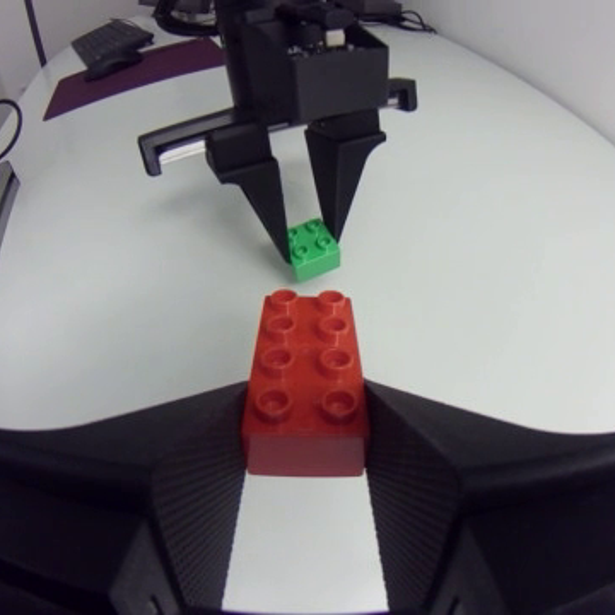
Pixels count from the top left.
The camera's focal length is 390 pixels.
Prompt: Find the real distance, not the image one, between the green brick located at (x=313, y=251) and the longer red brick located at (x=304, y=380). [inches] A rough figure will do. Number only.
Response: 6

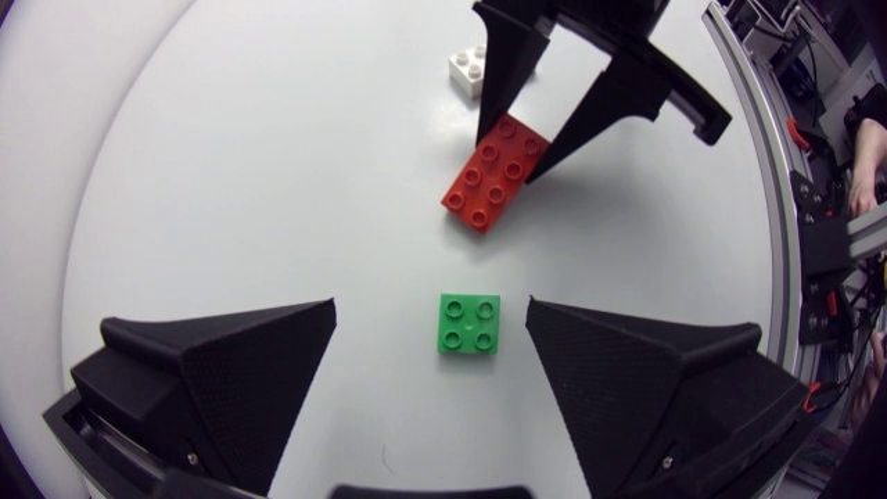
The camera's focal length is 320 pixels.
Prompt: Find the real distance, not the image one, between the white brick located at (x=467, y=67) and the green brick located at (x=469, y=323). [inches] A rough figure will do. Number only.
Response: 7

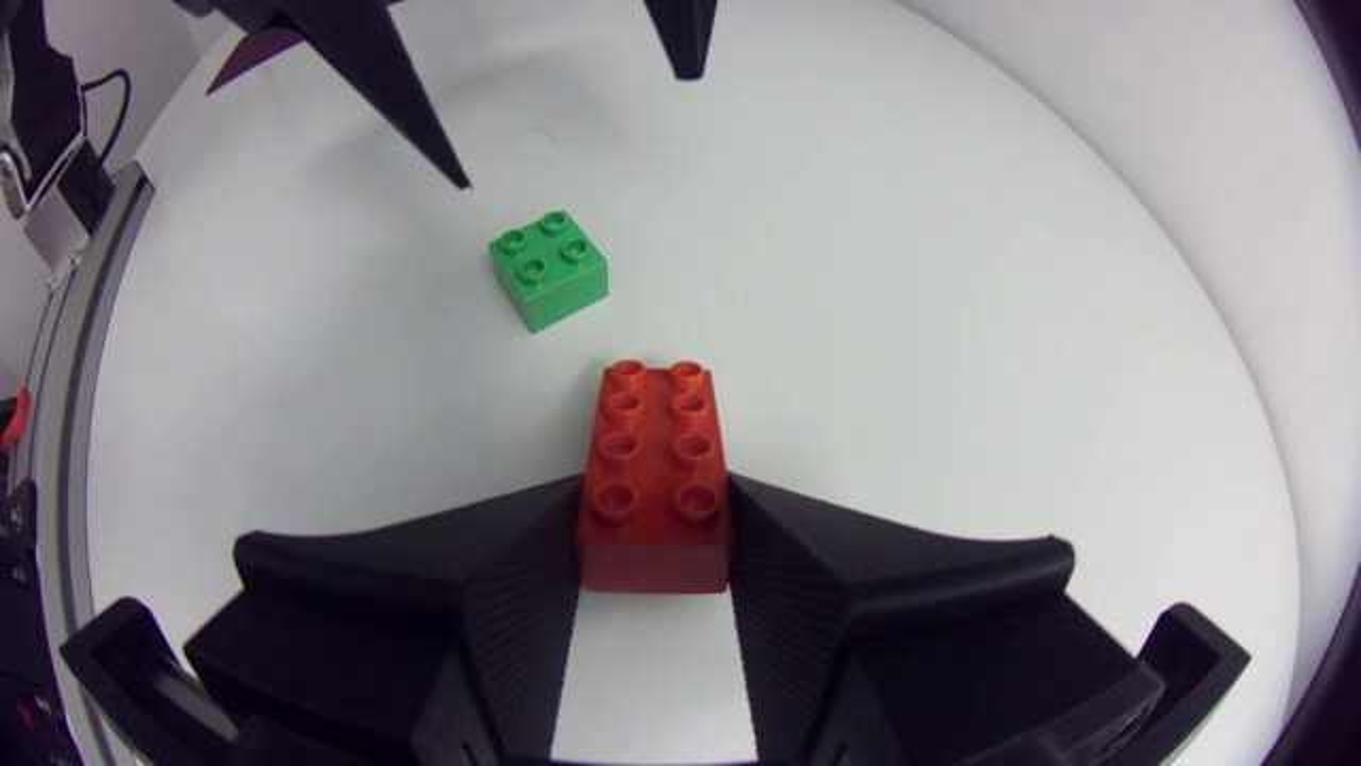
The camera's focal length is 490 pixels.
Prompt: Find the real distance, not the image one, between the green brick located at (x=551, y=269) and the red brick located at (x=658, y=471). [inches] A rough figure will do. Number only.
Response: 3

